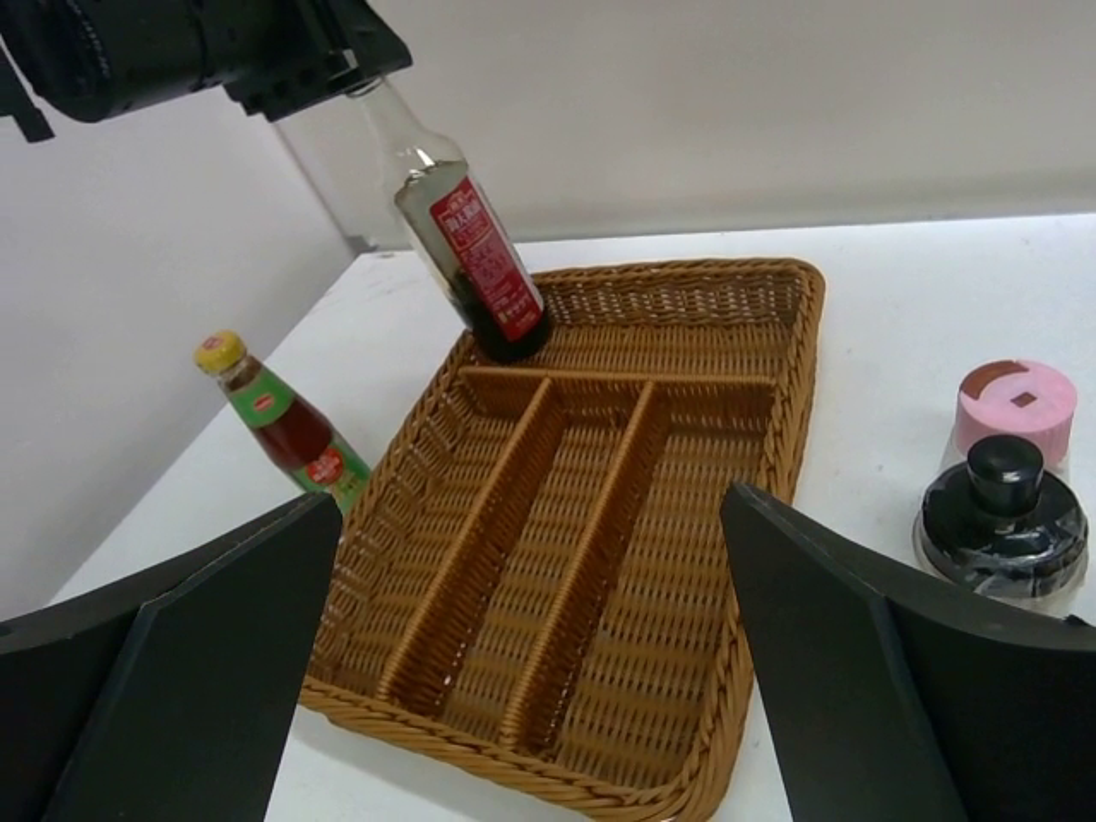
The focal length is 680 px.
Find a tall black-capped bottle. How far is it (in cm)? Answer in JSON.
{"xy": [447, 214], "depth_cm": 44.6}
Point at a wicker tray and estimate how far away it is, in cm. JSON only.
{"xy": [492, 555], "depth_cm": 45.2}
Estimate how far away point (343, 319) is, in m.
0.82
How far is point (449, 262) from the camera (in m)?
0.47
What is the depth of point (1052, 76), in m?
0.48
